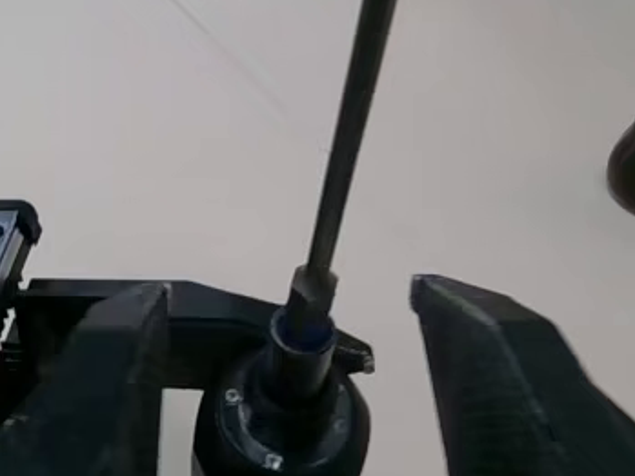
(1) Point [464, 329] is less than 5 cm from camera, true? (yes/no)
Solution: No.
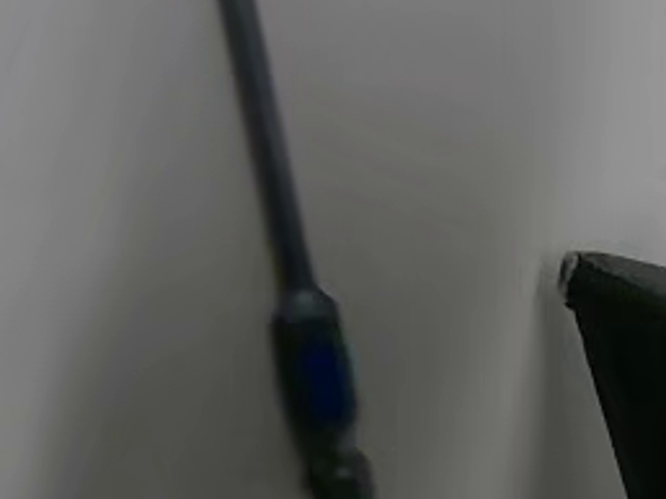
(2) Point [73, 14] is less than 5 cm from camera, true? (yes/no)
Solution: No.
